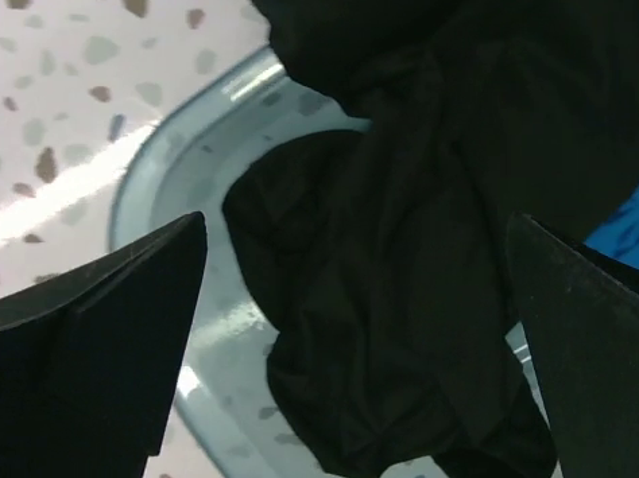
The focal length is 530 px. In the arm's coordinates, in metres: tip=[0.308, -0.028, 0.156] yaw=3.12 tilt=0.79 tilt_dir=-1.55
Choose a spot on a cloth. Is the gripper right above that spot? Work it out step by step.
Cloth: pixel (508, 0)
Where the gripper would land: (366, 183)
Error right in the image ~ 0.060 m
Error up in the image ~ 0.080 m
Image right, in the arm's axes = (cos(yaw), sin(yaw)) = (cos(3.12), sin(3.12)) = (-1.000, 0.022)
Image up, in the arm's axes = (-sin(yaw), cos(yaw)) = (-0.022, -1.000)
Move = error right * image right + error up * image up = 0.060 * (-1.000, 0.022) + 0.080 * (-0.022, -1.000) = (-0.062, -0.079) m
Goal = tip + move = (0.308, -0.028) + (-0.062, -0.079) = (0.246, -0.107) m
Distance to move = sqrt((-0.062)**2 + (-0.079)**2) = 0.100 m
Lined up (within 0.02 m)? 0.100 >= 0.02, so no
